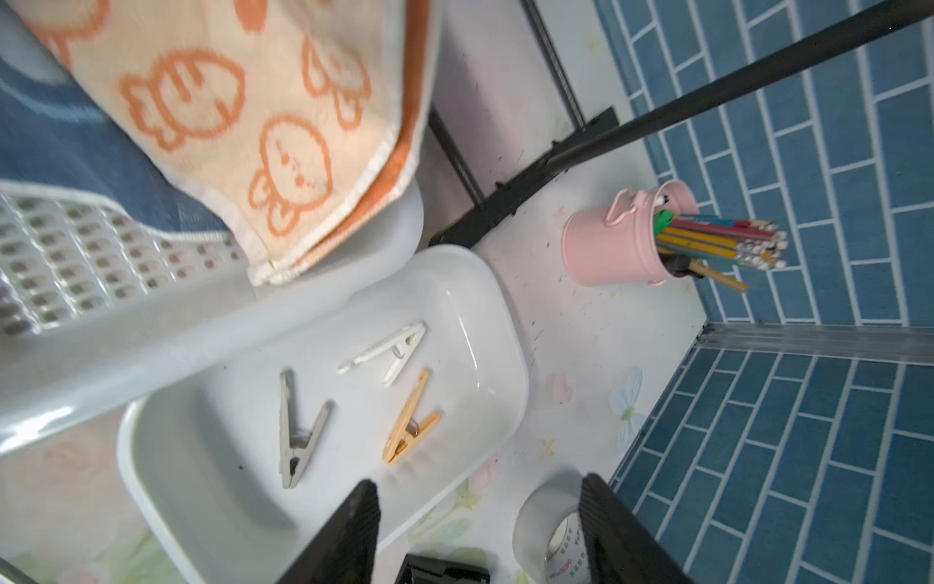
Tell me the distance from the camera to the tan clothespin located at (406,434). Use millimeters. 295 millimetres
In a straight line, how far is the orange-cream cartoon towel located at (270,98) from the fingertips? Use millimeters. 193 millimetres
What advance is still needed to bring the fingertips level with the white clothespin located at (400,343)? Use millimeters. 187 millimetres
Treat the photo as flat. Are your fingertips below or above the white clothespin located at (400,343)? below
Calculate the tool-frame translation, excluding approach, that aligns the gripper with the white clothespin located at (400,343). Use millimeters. 67 millimetres to the left and 76 millimetres down
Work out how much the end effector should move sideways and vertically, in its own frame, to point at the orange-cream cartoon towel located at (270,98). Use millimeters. 104 millimetres to the left and 100 millimetres up
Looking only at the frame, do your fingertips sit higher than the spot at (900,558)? yes
